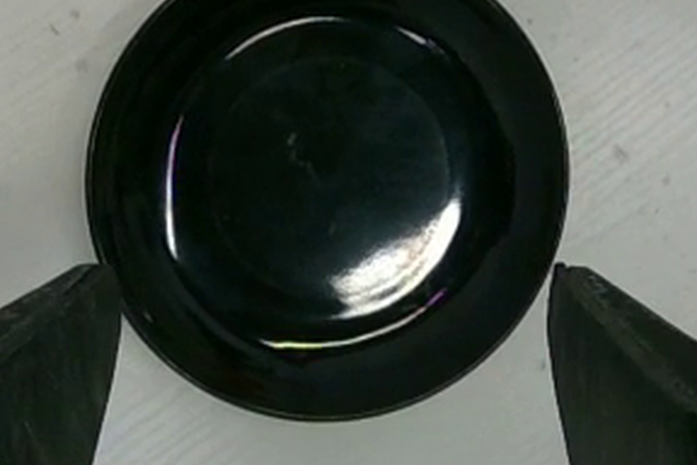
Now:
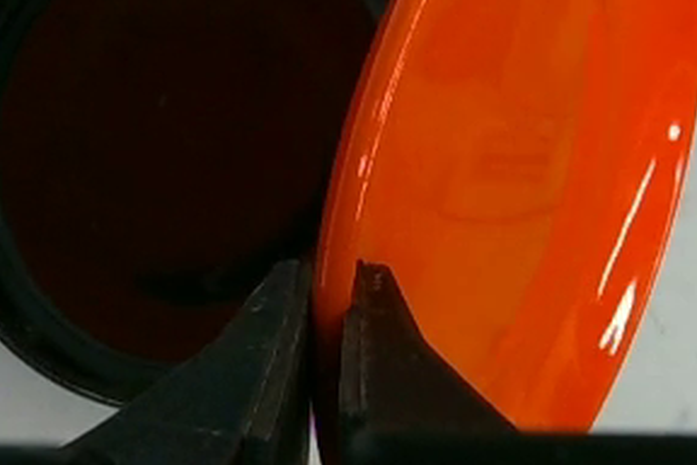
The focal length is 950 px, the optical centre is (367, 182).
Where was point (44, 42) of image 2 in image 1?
[181, 86]
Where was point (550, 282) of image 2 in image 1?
hidden
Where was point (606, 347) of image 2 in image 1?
hidden
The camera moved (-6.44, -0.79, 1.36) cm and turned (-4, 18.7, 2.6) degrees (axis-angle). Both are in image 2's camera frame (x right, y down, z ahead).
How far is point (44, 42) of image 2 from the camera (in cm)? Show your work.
Same point in image 1: (181, 86)
Lens distortion: small
Without the rotation = (181, 86) rotated by (4, -18.7, -2.6) degrees = (-187, 18)
Shift in x = -187 - 44 = -231 px
Pixels from centre = -187 - 367 = -554 px
Depth = (focal length · move right - pixels from centre · move ahead) / shift = (950 · (-6.44) - (-554) · 1.36) / (-231) = (-6118 - (-753.44)) / (-231) = -5364.56 / (-231) = 23.2 cm
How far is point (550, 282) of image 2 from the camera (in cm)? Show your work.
Same point in image 1: hidden, so can't triangulate
Estimated depth ≈ 22.4 cm
